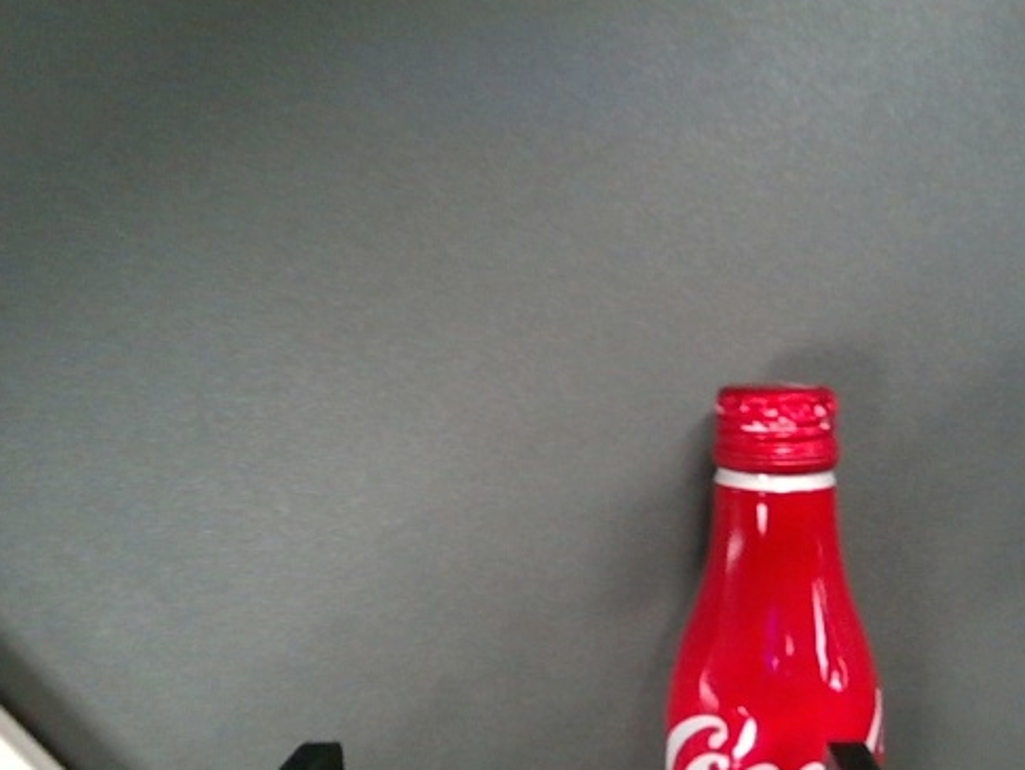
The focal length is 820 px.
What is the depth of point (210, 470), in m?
0.223
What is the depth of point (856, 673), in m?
0.184
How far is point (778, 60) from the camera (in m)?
0.201
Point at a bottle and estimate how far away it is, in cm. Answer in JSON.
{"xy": [774, 671], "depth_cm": 18.0}
